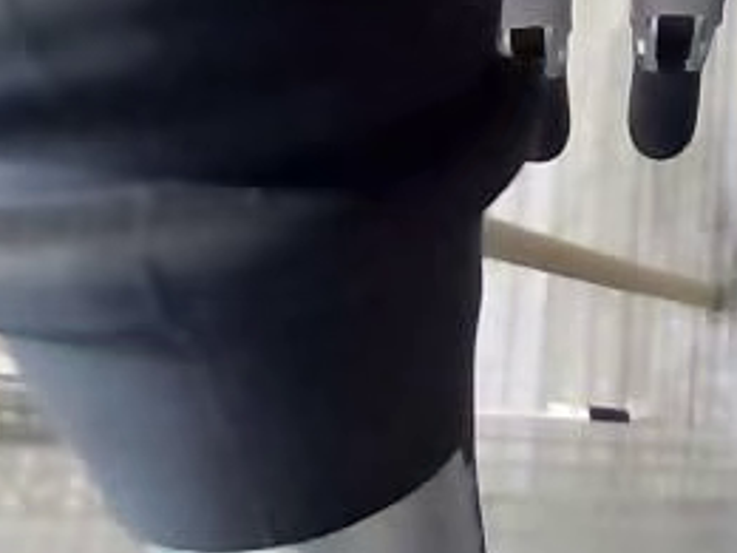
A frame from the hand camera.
the depth at the surface at (667, 97) (metres)? Roughly is fine.
Answer:
0.18 m
the depth at the surface at (177, 353) (metres)? Roughly is fine.
Answer:
0.06 m
the depth at the surface at (208, 494) (metres)? Roughly is fine.
Answer:
0.06 m
the depth at the surface at (214, 460) (metres)? Roughly is fine.
Answer:
0.06 m
the depth at the surface at (364, 302) (metres)? Roughly is fine.
Answer:
0.06 m
